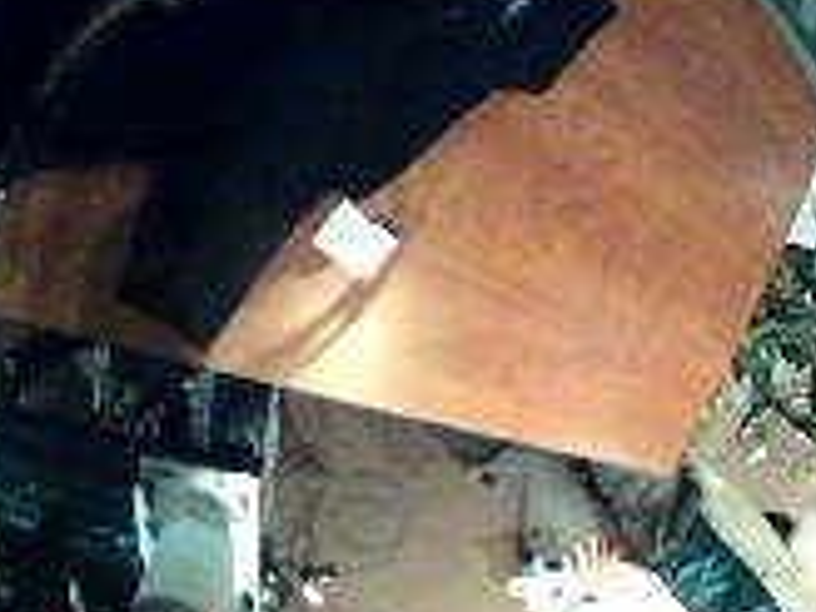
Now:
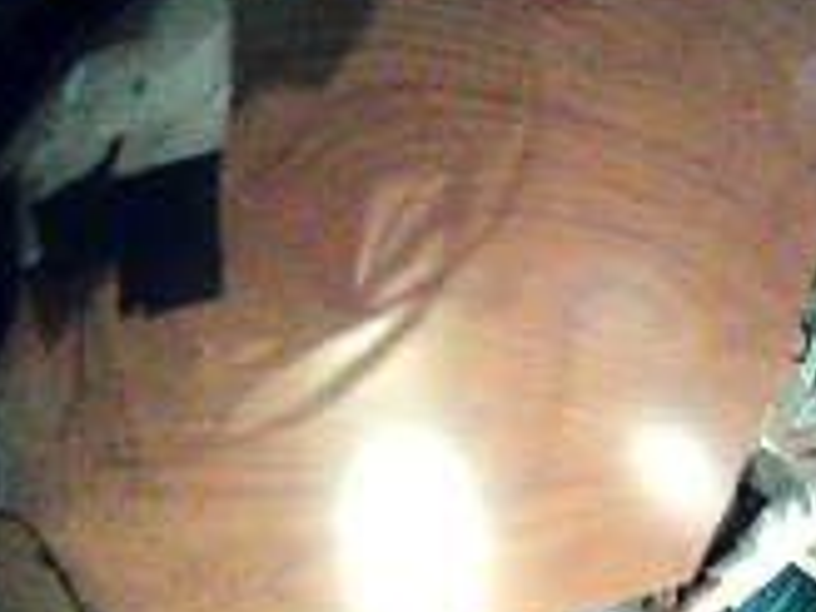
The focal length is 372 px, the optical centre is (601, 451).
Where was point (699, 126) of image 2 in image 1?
[719, 239]
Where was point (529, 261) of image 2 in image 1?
[658, 271]
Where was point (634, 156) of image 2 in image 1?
[697, 245]
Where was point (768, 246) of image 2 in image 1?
[734, 293]
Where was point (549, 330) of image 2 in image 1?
[656, 299]
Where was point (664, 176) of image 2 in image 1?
[704, 255]
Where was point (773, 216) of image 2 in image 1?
[738, 281]
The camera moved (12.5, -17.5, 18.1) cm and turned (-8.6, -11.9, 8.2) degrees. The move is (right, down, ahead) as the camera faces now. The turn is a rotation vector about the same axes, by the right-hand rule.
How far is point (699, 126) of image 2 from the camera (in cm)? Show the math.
Match in image 1: (719, 239)
Lens distortion: too large to triangulate
Estimated depth ≈ 12.8 cm
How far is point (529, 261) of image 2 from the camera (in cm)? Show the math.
Match in image 1: (658, 271)
Lens distortion: too large to triangulate
Estimated depth ≈ 13.0 cm
